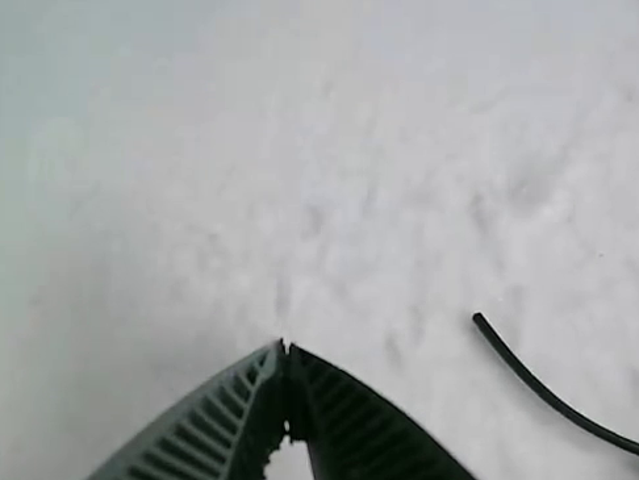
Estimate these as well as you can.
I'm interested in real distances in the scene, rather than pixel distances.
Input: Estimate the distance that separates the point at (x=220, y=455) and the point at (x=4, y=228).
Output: 14.7 centimetres
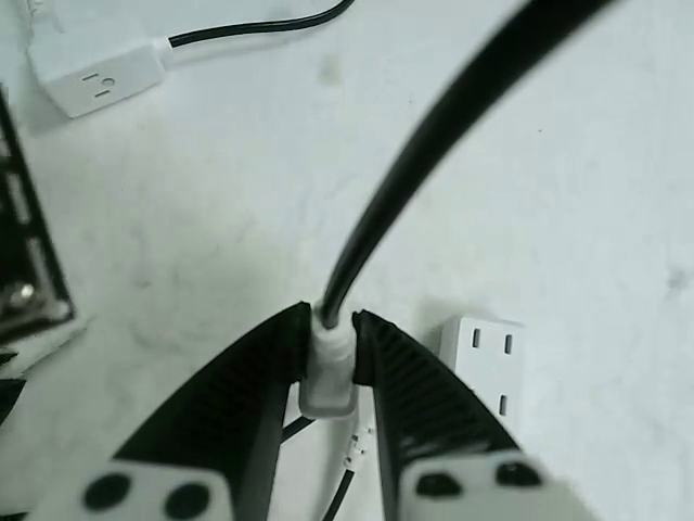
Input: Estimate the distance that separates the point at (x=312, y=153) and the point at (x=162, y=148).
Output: 6.9 centimetres
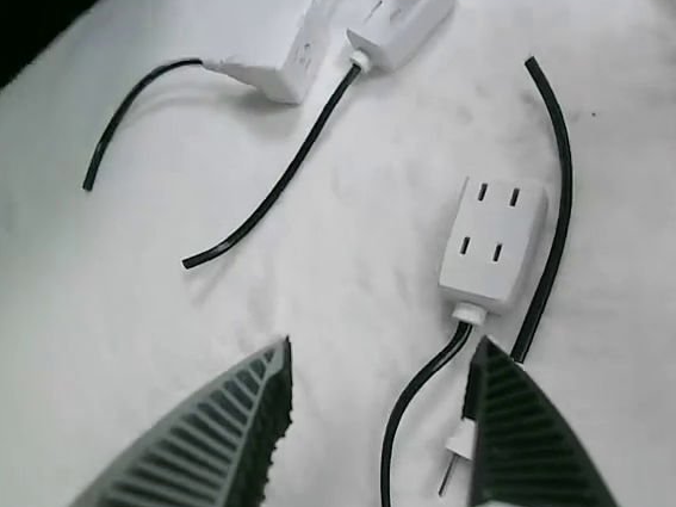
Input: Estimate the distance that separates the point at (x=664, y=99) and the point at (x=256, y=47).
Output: 16.4 centimetres
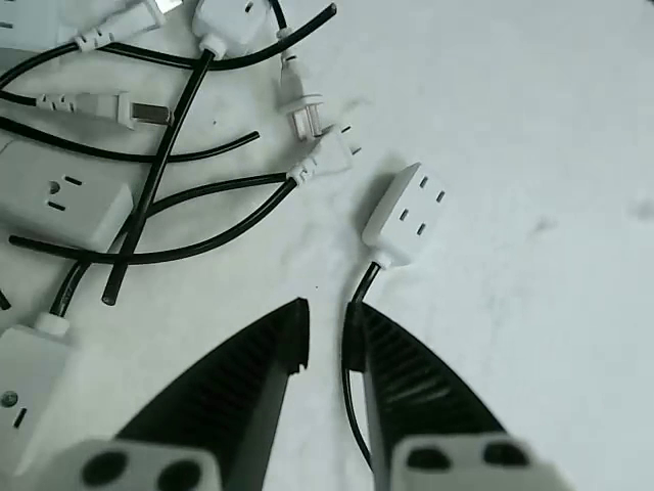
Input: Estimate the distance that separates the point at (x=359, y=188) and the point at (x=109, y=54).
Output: 13.4 centimetres
